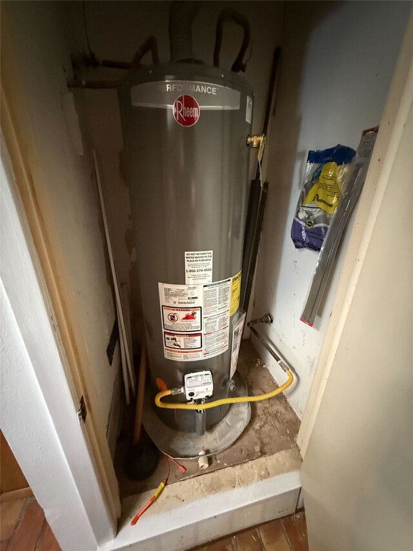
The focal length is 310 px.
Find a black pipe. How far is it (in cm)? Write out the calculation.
Pixel: (255, 203)
Endpoints: (244, 308), (277, 48)
Size in pixels = sqrt((277 - 244)**2 + (308 - 48)**2) = 262 px
Actual size ~ 126.3 cm
Distance from the camera = focal length * actual size / size in pixels = 310 * 126.3 / 262 = 149.4 cm
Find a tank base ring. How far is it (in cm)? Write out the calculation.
Pixel: (194, 440)
Endpoints: (151, 438), (250, 418)
Size in pixels = sqrt((250 - 151)**2 + (438 - 418)**2) = 101 px
Actual size ~ 50.5 cm
Distance from the camera = focal length * actual size / size in pixels = 310 * 50.5 / 101 = 155.0 cm
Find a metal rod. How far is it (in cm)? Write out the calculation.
Pixel: (254, 247)
Endpoints: (244, 309), (266, 181)
Size in pixels = sqrt((266 - 244)**2 + (309 - 181)**2) = 130 px
Actual size ~ 70.2 cm
Distance from the camera = focal length * actual size / size in pixels = 310 * 70.2 / 130 = 167.4 cm
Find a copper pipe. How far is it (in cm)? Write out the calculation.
Pixel: (91, 84)
Endpoints: (66, 83), (117, 84)
Size in pixels = sqrt((117 - 66)**2 + (84 - 83)**2) = 51 px
Actual size ~ 19.5 cm
Distance from the camera = focal length * actual size / size in pixels = 310 * 19.5 / 51 = 118.5 cm
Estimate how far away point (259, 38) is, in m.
1.453
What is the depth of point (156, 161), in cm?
104.0
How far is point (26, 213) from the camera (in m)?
0.750
